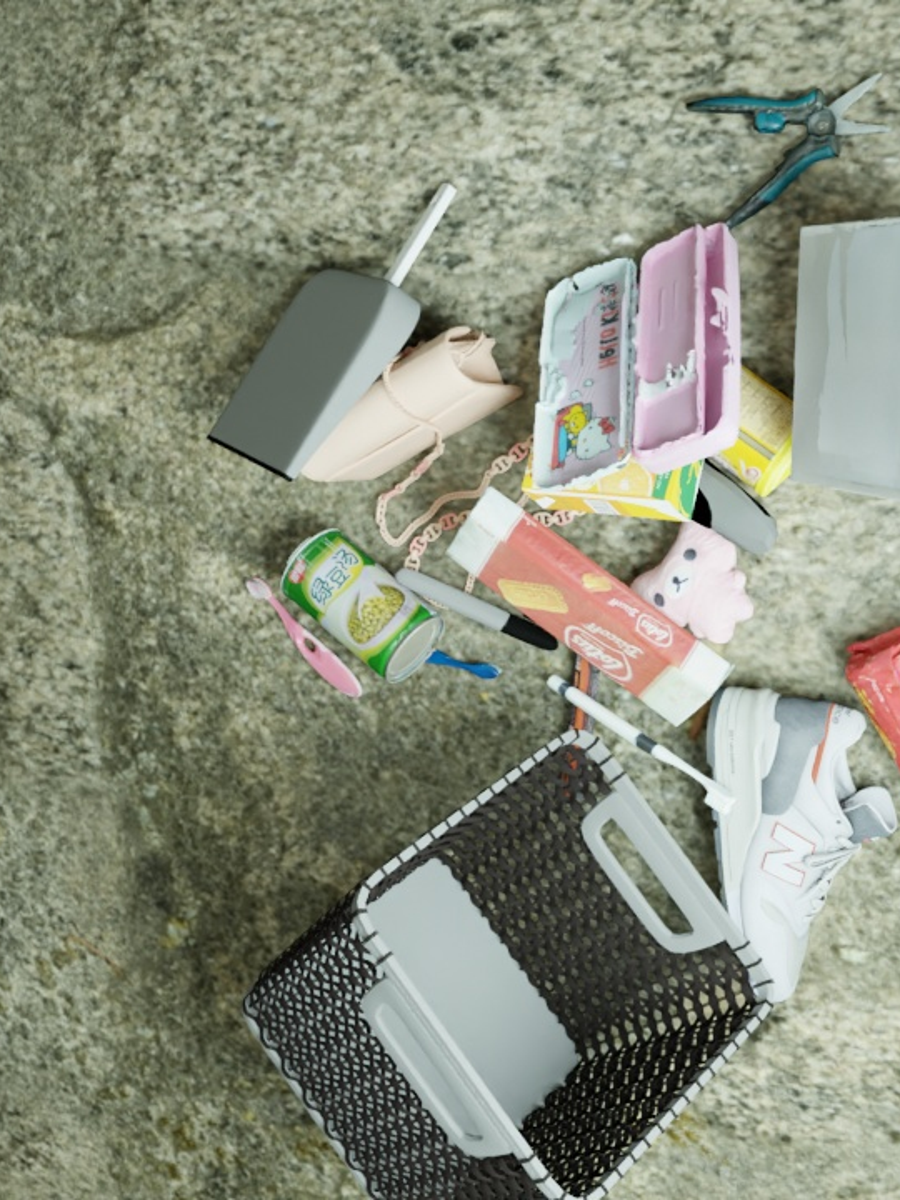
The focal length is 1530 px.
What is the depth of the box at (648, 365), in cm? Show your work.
Edge pixels: (670, 238), (668, 470)
Real span ~ 16.2 cm
Span in the image = sqrt((670 - 668)**2 + (470 - 238)**2) = 232 px
Distance = focal length * real span / span in the image = 1530 * 16.2 / 232 = 106.8 cm
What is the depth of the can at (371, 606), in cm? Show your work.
Edge pixels: (294, 550), (427, 661)
Real span ~ 13.7 cm
Span in the image = sqrt((427 - 294)**2 + (661 - 550)**2) = 173 px
Distance = focal length * real span / span in the image = 1530 * 13.7 / 173 = 121.2 cm
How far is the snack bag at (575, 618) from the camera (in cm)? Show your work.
Edge pixels: (466, 517), (711, 698)
Real span ~ 22.5 cm
Span in the image = sqrt((711 - 466)**2 + (698 - 517)**2) = 305 px
Distance = focal length * real span / span in the image = 1530 * 22.5 / 305 = 112.9 cm
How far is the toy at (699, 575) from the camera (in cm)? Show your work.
Edge pixels: (666, 554), (750, 617)
Real span ~ 7.8 cm
Span in the image = sqrt((750 - 666)**2 + (617 - 554)**2) = 105 px
Distance = focal length * real span / span in the image = 1530 * 7.8 / 105 = 113.7 cm
